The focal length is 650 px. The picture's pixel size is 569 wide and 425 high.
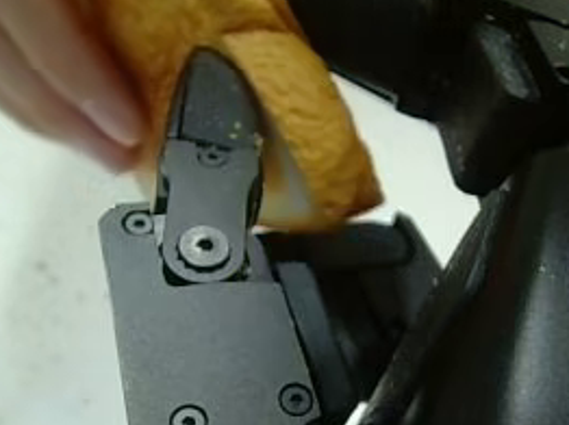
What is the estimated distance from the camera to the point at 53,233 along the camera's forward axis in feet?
0.96

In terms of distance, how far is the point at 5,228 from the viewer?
0.933ft

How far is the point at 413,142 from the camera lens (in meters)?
0.48

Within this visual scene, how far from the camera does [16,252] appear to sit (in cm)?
28.0

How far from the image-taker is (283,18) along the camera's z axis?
11.7 cm

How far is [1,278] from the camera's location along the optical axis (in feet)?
0.88

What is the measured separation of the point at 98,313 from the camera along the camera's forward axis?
0.28 meters
